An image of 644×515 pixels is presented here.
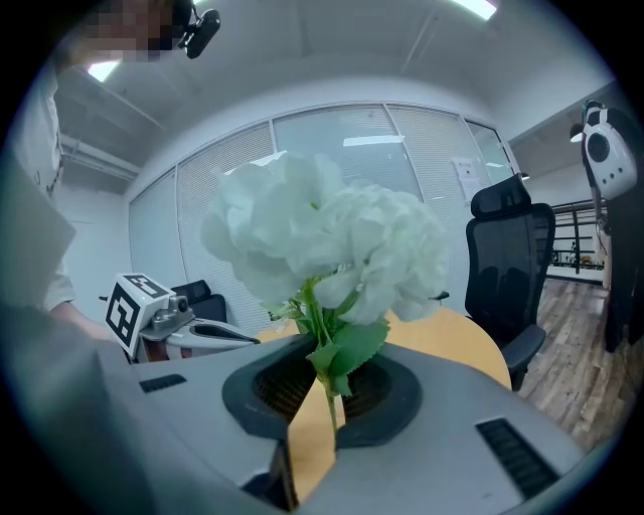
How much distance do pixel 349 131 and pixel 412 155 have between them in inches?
23.27

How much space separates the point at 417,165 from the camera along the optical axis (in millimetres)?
1095

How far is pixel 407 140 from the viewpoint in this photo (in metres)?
1.089

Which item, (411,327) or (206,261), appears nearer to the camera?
(411,327)

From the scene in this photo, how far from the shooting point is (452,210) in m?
1.110

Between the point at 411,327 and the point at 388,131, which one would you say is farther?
the point at 388,131

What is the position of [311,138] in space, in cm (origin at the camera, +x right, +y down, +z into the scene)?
(-10.5, -100.5, 108.8)

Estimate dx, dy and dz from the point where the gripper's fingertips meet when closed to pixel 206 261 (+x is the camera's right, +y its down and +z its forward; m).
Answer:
(-0.994, -0.022, 1.006)

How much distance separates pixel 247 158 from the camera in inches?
42.88

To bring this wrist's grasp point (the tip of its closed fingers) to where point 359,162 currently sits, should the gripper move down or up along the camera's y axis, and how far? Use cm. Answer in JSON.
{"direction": "up", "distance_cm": 82.3}

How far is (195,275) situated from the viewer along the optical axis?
1115mm

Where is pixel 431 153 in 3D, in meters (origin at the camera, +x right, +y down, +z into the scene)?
(1.014, -0.986, 1.093)

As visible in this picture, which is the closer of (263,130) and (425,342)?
(425,342)

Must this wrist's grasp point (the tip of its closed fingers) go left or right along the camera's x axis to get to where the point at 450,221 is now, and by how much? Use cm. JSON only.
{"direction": "right", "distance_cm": 113.7}

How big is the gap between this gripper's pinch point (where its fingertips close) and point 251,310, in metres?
1.232

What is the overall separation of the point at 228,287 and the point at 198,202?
81.6cm

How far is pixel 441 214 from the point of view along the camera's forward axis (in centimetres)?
111.0

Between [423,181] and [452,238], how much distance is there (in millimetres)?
570

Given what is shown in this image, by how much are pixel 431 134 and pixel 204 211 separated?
228.5 centimetres

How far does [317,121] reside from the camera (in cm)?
108.1

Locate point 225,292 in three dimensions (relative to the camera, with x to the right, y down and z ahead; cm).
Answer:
(-81.4, 28.9, 112.1)

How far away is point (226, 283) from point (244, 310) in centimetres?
26.4

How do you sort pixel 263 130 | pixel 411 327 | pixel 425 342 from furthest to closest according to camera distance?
1. pixel 263 130
2. pixel 411 327
3. pixel 425 342

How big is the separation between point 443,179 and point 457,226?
0.456m

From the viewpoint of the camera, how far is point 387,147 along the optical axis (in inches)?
43.04

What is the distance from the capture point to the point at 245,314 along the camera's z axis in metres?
1.126

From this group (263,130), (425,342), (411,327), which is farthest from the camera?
(263,130)
